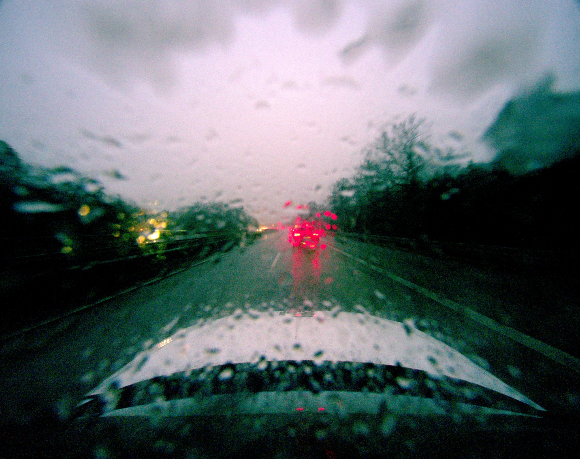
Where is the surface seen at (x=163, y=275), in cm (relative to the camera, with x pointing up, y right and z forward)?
(-157, -437, 726)

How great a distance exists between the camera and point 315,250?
540 inches

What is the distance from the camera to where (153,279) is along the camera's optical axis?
6.72m

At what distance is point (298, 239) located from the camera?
13760 mm

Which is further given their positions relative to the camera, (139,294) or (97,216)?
(97,216)

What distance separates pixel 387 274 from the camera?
6.98 meters

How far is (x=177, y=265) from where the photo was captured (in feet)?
31.5

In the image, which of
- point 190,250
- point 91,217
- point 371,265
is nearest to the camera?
point 371,265

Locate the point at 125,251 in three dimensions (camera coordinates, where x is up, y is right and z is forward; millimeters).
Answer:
(-830, -6108, 7853)

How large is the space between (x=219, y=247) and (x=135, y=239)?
7.08 m

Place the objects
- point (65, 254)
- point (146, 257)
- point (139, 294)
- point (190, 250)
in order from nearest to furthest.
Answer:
point (139, 294) → point (65, 254) → point (146, 257) → point (190, 250)

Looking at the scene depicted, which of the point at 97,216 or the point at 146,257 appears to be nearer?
the point at 146,257

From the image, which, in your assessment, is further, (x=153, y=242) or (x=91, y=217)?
(x=91, y=217)

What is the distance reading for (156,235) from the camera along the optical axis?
32.8 ft

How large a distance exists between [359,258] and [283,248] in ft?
16.6

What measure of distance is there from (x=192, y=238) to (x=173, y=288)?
9.40m

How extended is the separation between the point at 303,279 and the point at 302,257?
7229 mm

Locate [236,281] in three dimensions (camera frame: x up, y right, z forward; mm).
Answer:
(-1520, -1665, 6313)

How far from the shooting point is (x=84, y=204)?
35.2 metres

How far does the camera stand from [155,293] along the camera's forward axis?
211 inches

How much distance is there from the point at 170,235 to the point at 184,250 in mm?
1858

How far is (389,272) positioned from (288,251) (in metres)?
7.45

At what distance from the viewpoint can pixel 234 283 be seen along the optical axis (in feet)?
19.8
